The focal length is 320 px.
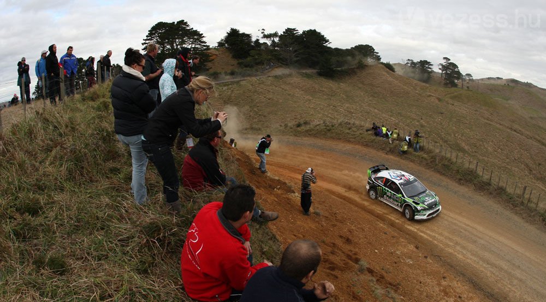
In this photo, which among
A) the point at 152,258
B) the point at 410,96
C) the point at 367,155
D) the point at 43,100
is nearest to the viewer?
the point at 152,258

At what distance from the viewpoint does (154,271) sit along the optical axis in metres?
4.28

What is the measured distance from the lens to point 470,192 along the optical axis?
17.4 metres

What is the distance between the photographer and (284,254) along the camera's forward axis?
9.66 ft

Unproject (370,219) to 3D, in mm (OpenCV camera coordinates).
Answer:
(4209, 2948, 13773)

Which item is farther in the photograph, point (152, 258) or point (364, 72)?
point (364, 72)

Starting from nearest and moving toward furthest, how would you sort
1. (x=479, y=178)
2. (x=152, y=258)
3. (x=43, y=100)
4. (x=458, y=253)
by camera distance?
1. (x=152, y=258)
2. (x=43, y=100)
3. (x=458, y=253)
4. (x=479, y=178)

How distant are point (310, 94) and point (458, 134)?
67.0 feet

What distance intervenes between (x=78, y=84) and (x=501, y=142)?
45.7m

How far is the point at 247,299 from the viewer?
2.92 meters

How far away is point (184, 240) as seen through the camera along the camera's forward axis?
483cm

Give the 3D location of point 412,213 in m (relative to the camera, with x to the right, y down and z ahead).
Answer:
(6.17, 2.75, 14.10)

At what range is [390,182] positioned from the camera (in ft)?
50.1

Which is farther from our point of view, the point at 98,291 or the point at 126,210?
the point at 126,210

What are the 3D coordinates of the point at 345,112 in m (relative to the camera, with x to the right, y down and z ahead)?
(9.48, -5.04, 41.47)

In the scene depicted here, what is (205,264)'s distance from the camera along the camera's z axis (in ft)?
11.1

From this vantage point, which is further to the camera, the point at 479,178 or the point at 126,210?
the point at 479,178

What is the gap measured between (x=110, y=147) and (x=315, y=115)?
3071cm

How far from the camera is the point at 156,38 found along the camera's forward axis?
5081cm

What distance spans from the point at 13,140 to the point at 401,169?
61.7ft

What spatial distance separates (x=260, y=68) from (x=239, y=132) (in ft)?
95.0

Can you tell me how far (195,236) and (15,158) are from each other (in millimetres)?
5121

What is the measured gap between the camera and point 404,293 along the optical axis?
30.2ft
